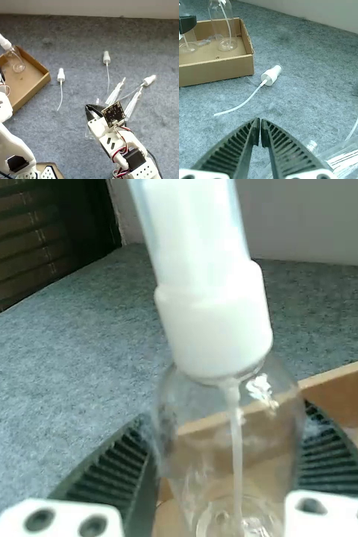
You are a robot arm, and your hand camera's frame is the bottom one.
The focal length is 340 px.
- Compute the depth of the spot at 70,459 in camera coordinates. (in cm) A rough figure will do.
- The spot at 70,459 sits about 20cm away.
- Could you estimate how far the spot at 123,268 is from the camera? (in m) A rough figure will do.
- Roughly 0.42m.
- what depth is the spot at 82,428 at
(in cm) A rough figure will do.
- The depth is 21cm.
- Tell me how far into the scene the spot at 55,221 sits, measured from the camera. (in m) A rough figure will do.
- The spot at 55,221 sits about 0.44m away.
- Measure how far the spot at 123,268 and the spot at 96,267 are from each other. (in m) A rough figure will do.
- It comes to 0.04m.
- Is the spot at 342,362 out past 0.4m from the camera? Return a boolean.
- false
